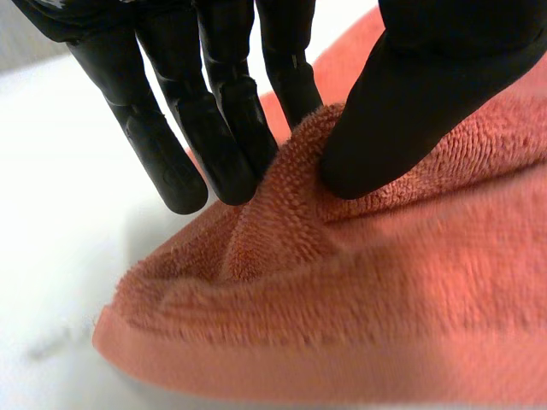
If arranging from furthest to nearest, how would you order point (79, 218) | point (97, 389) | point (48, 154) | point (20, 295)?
point (48, 154)
point (79, 218)
point (20, 295)
point (97, 389)

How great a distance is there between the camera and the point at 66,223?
0.194 meters

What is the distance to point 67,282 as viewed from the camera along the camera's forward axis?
15.8 cm

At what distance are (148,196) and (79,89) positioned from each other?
0.879 feet

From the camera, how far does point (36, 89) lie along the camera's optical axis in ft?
1.370

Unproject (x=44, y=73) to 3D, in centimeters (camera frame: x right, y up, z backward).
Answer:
(-32.5, 19.0, -47.0)

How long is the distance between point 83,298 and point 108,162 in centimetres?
12.0

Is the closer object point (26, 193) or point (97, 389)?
point (97, 389)

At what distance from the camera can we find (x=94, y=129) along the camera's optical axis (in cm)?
28.8

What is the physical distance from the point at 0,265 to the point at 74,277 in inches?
2.17

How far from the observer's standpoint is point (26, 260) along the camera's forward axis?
177 mm

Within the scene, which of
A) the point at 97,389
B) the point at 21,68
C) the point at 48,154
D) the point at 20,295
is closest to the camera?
the point at 97,389

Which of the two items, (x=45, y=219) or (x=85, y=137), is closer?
(x=45, y=219)

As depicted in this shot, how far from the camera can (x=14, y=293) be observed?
0.161 m

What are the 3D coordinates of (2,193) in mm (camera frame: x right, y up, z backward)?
(-194, 10, -237)

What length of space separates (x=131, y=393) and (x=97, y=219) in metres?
0.108

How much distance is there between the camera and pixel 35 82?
44.4cm

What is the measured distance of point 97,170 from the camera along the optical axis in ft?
0.763

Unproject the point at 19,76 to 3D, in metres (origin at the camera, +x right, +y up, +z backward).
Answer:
(-0.373, 0.193, -0.487)

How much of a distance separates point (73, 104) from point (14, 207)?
0.169 meters

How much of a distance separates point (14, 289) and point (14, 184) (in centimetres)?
11.6

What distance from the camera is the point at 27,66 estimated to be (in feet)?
1.732

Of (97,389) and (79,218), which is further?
(79,218)
